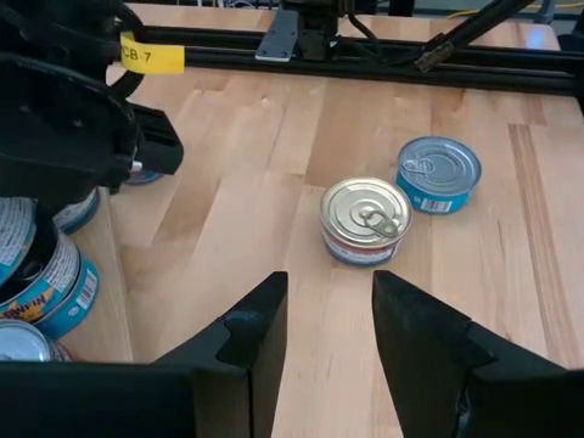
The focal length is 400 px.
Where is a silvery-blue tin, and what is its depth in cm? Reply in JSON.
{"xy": [438, 174], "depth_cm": 40.4}
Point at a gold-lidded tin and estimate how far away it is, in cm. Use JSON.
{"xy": [365, 219], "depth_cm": 36.5}
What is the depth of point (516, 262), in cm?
37.4
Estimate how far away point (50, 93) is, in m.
0.17
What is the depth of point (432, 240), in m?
0.39
